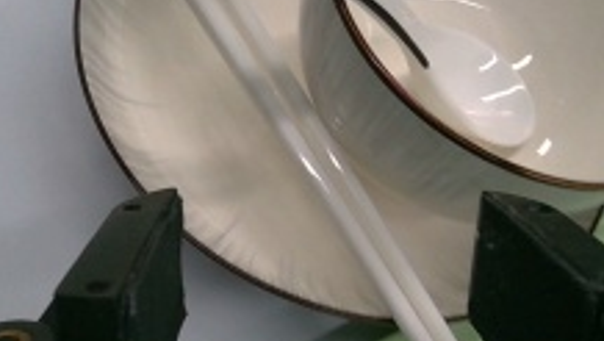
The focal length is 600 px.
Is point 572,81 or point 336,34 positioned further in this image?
point 572,81

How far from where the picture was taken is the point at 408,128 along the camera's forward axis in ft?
0.461

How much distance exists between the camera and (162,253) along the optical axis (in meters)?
0.087

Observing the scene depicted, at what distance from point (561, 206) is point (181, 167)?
0.107m

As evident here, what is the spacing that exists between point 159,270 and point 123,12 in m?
0.134

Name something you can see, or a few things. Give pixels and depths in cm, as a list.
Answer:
- white chopsticks (333,187): 16.5 cm

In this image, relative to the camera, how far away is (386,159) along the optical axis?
6.07 inches

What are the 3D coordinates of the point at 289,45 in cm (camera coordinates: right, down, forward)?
(-0.5, -4.4, 22.2)

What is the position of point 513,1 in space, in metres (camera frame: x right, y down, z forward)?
(0.070, -0.056, 0.210)

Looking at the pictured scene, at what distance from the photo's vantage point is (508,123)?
0.202 meters

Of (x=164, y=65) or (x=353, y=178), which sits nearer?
(x=353, y=178)

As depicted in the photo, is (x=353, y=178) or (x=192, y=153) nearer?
(x=353, y=178)

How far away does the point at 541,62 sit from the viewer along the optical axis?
209mm

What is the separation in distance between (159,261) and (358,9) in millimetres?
92

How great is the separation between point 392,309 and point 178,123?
0.090 m

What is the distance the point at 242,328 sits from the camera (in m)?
0.176

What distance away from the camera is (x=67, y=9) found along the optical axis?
21.3 centimetres

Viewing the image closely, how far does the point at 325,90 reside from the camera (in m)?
0.160
